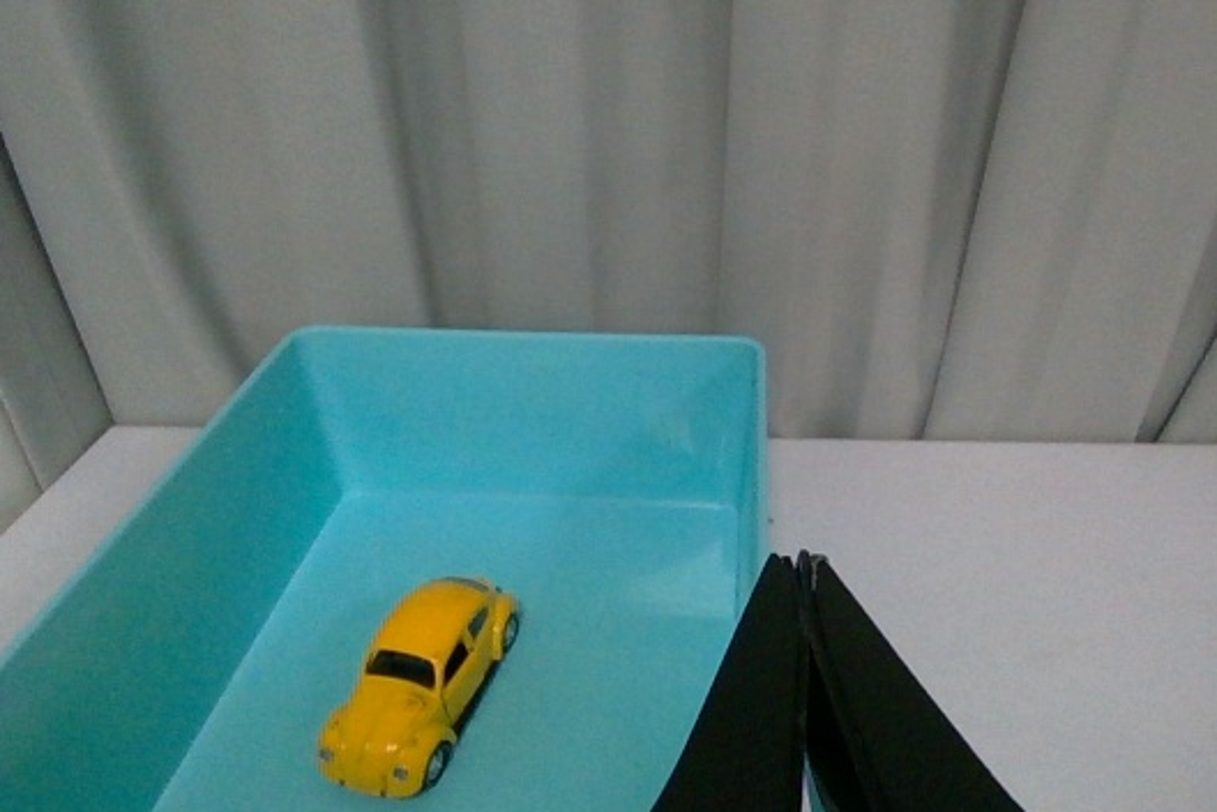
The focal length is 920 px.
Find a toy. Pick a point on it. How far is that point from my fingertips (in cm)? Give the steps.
Where the fingertips would meet: at (776, 560), depth ≈ 10.2 cm
Toy: at (386, 743), depth ≈ 33.0 cm
Forward = object depth − fingertip depth = 33.0 − 10.2 = 22.8 cm
Right of the fingertips ≈ -12.1 cm
Down from the fingertips ≈ 11.5 cm
Straight-line distance = √(forward² + right² + down²) = √(22.8² + (-12.1)² + 11.5²) = 28.3 cm
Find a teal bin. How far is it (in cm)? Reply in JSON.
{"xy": [581, 469], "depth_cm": 49.4}
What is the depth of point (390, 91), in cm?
43.6
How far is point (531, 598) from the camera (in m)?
0.44
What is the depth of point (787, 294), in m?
0.50
